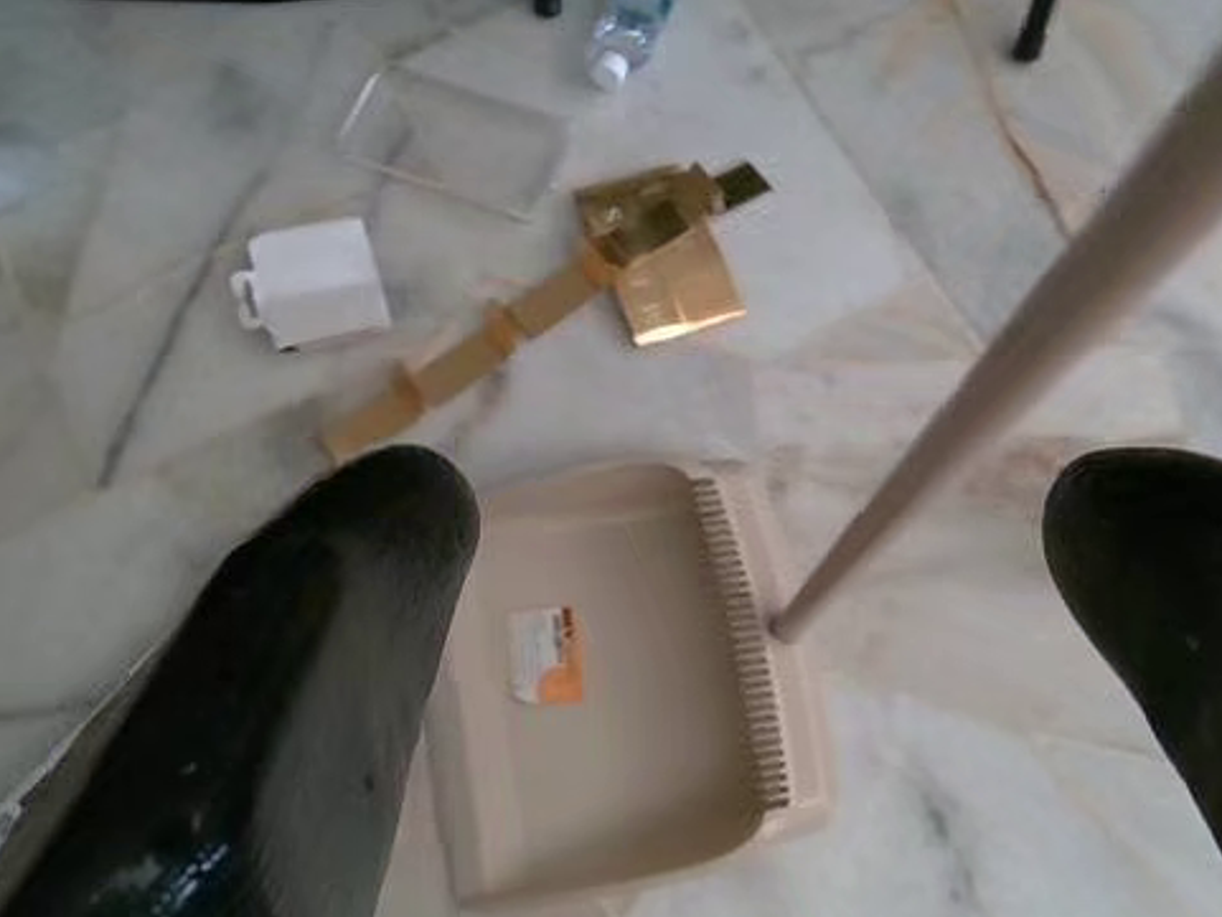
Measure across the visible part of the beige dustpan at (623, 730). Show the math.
Actual span ≈ 26.1 cm
Opposite edges: (575, 472), (651, 881)
Span in pixels = √((651 − 575)² + (881 − 472)²) = 416 px
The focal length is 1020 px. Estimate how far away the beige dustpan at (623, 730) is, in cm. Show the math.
Depth = focal length × actual span / span in pixels = 1020 × 26.1 / 416 = 64.0 cm
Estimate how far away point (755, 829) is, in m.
0.573
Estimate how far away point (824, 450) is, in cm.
73.5
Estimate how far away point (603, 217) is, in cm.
77.1
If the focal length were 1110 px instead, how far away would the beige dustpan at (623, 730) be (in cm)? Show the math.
Depth = focal length × actual span / span in pixels = 1110 × 26.1 / 416 = 69.6 cm
